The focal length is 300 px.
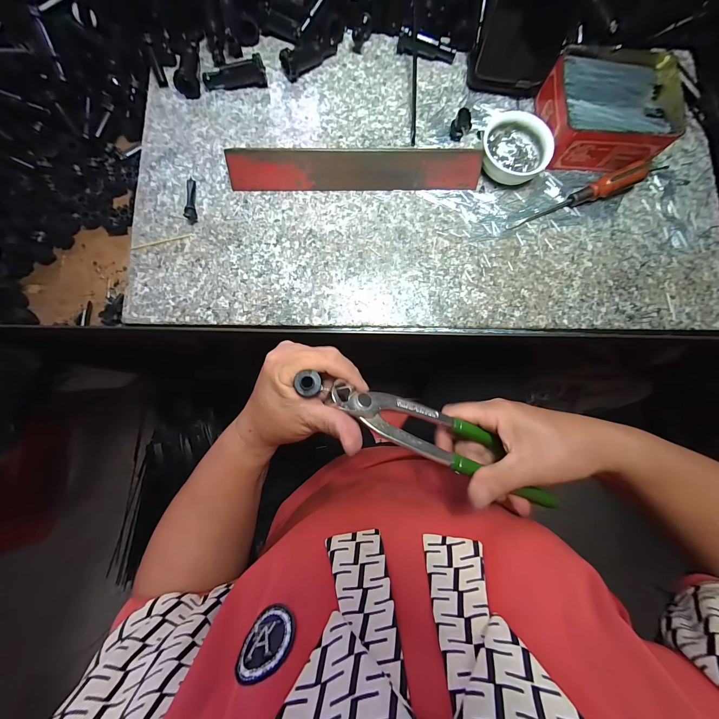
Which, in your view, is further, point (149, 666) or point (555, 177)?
point (555, 177)

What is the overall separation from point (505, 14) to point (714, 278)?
0.743 metres

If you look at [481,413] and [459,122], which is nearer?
[481,413]

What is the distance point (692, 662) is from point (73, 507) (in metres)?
1.623

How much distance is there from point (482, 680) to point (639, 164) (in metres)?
0.463

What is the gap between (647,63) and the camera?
0.323m

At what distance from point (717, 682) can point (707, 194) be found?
0.460 metres

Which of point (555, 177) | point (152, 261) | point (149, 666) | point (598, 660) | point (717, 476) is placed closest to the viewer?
point (598, 660)

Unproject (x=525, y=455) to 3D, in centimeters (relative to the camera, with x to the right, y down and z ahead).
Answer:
(12.1, 7.0, 21.9)

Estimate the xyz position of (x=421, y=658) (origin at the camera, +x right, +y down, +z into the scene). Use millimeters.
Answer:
(33, 157, 159)

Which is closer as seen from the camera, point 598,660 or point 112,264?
point 598,660

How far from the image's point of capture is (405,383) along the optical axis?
1.005 m

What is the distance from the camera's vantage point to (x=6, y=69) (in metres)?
0.301

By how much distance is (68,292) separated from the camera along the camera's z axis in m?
0.326

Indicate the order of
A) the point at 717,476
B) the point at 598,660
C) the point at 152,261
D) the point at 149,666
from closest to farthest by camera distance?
the point at 598,660 → the point at 149,666 → the point at 717,476 → the point at 152,261

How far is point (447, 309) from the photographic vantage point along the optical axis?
311 mm

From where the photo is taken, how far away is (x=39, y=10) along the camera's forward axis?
298 millimetres

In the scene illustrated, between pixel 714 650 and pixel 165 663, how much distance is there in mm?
316

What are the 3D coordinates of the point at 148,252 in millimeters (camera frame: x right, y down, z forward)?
(-213, -109, 307)

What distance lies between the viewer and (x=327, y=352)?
0.214 m

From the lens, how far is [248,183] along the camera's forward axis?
313 millimetres

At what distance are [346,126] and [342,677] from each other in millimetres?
459

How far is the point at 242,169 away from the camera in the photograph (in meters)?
0.306
